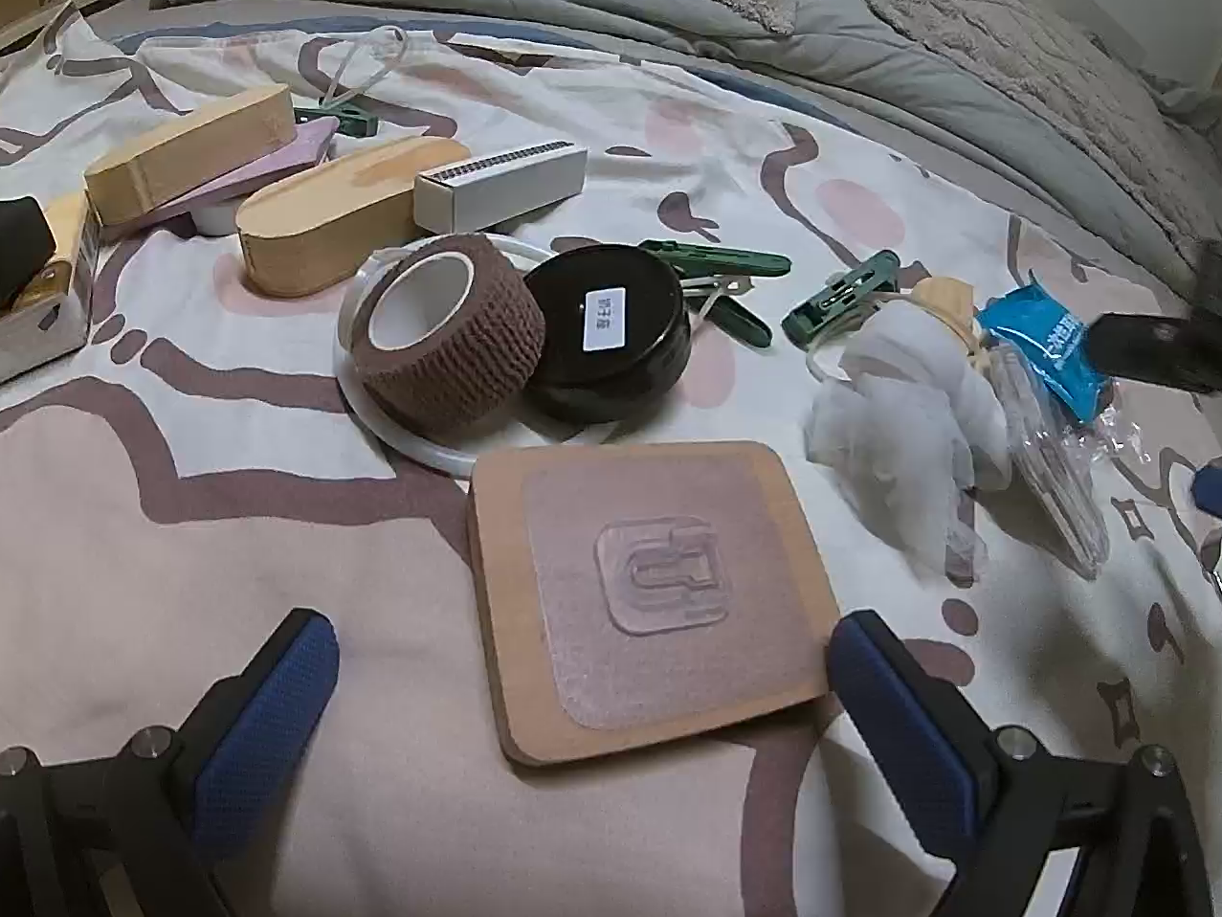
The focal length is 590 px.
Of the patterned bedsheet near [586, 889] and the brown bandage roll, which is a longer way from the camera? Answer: brown bandage roll
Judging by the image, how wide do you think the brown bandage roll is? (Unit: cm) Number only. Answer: 4.1
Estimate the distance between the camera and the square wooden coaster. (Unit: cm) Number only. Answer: 10.7
